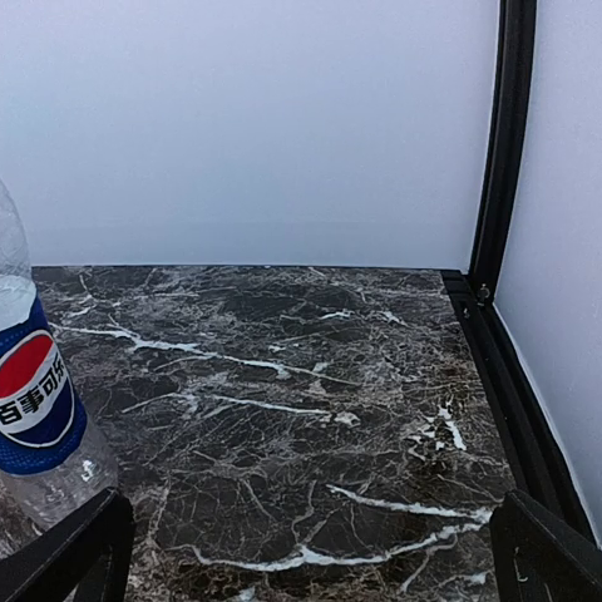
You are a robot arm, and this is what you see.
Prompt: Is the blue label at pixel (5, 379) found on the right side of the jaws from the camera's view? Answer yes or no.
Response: No.

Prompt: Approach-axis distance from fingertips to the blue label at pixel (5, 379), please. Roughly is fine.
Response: It's 2 in.

